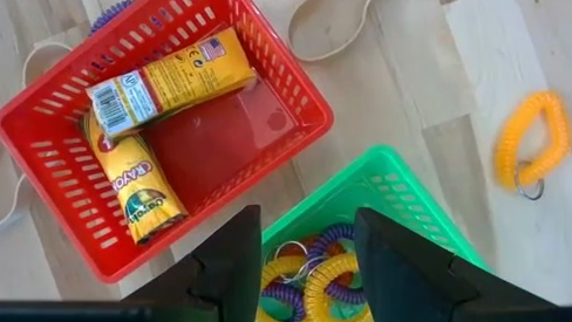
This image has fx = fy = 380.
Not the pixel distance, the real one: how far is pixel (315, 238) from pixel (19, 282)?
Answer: 213 mm.
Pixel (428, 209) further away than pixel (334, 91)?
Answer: No.
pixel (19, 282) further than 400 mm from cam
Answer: No.
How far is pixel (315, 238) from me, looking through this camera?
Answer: 232 mm.
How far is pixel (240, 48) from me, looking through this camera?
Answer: 233 mm.
